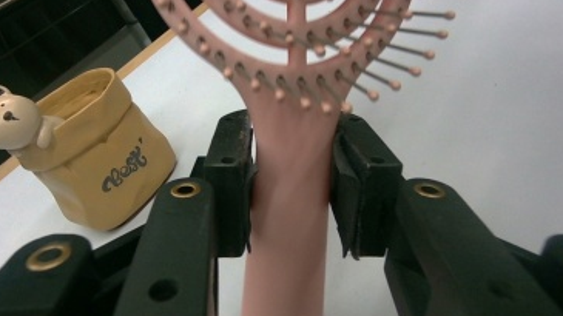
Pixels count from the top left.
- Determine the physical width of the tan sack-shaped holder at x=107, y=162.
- 2.7 in
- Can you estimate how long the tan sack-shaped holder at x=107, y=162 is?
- 3.9 in
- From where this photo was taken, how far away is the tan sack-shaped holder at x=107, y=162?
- 7.9 in
